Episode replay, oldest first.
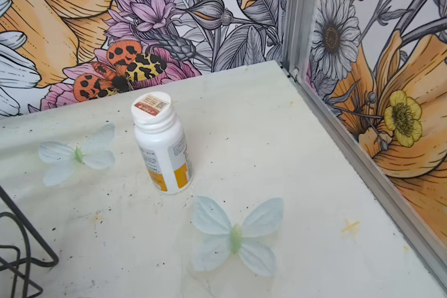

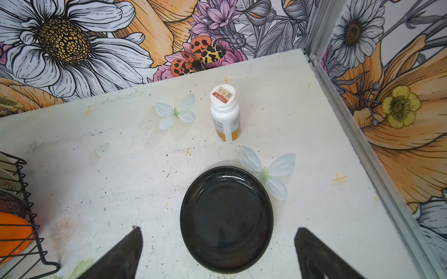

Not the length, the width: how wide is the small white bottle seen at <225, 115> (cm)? 4.7 cm
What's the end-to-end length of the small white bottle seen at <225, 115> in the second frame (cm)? 10.8 cm
